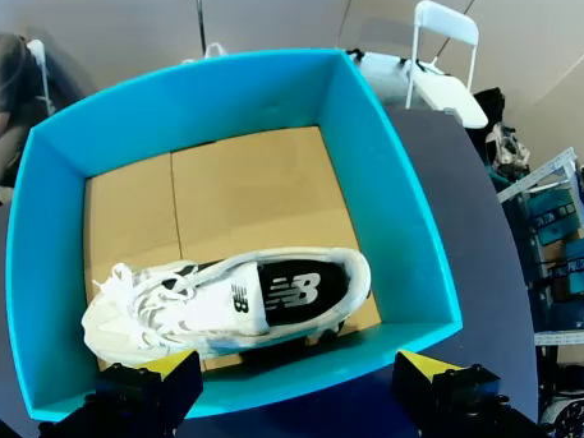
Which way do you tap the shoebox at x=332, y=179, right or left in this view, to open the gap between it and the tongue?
right
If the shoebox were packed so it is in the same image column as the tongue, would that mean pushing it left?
yes
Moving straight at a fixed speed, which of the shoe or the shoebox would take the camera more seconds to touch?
the shoebox
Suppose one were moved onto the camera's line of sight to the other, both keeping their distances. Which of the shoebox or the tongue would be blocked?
the shoebox
